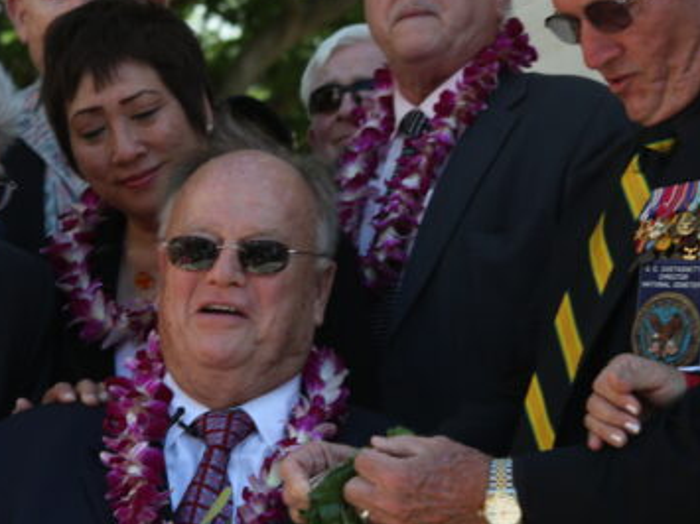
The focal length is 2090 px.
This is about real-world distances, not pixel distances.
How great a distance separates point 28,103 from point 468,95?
1.69m

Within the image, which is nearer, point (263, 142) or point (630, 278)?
point (630, 278)

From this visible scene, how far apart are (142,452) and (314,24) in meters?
9.34

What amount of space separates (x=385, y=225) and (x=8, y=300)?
89 cm

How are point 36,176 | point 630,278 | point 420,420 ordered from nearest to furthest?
point 630,278 → point 420,420 → point 36,176

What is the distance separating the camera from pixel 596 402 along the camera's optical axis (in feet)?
11.1

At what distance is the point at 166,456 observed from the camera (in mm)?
4205

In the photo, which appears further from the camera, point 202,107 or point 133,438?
point 202,107

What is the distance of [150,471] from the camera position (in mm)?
4107

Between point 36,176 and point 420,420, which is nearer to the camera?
point 420,420

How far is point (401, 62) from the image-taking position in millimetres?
5072

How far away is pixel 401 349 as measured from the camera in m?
4.60

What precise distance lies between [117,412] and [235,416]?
24cm

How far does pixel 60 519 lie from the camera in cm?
409

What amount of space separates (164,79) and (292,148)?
37 centimetres

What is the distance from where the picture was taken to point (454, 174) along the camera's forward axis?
475 centimetres

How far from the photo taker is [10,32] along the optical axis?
1277 centimetres

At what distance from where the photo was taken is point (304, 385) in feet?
14.1

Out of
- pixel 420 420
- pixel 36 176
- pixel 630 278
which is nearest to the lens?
pixel 630 278

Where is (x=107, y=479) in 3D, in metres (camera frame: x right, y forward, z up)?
(-0.48, 4.14, -0.43)

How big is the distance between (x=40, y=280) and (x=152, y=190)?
354 millimetres

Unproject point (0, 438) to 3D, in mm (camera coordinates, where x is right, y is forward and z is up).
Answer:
(-707, 4210, -358)

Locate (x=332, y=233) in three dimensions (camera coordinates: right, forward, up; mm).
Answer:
(-38, 4445, 61)
